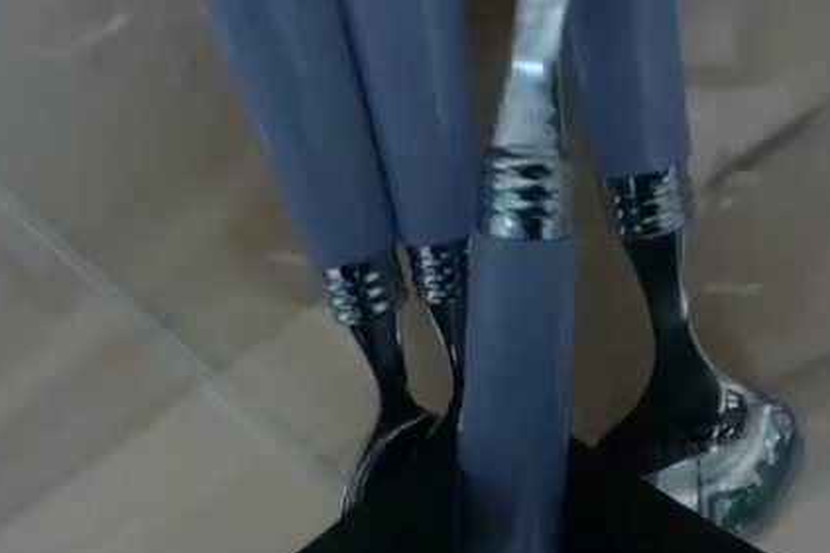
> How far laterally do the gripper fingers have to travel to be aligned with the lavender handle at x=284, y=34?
left by 2.9 cm
